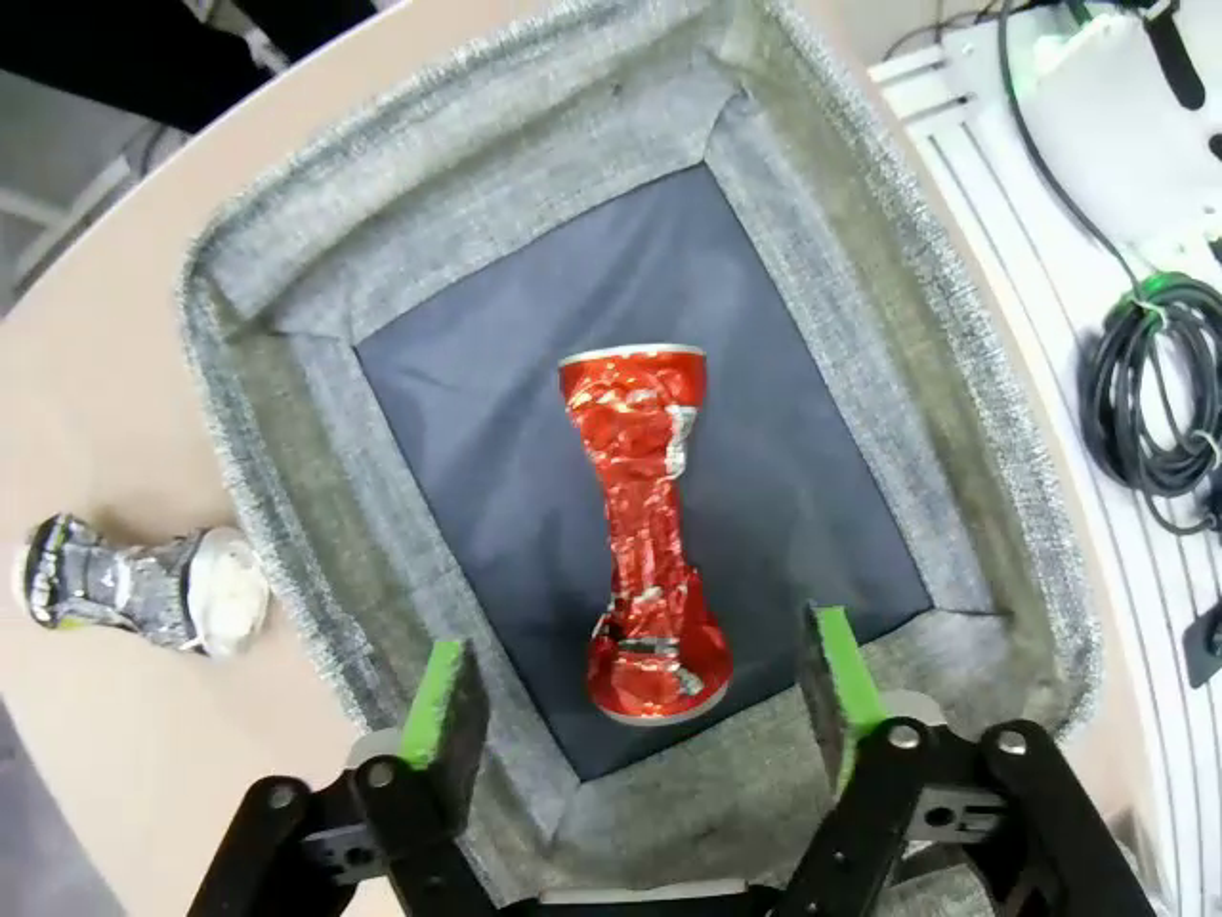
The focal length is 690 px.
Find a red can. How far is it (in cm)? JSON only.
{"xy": [646, 554], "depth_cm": 21.9}
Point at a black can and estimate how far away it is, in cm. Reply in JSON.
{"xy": [125, 583], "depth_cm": 24.3}
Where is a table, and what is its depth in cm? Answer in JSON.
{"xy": [115, 342], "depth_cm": 28.3}
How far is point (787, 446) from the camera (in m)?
0.260
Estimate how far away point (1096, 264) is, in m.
0.376
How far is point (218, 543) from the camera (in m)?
0.250
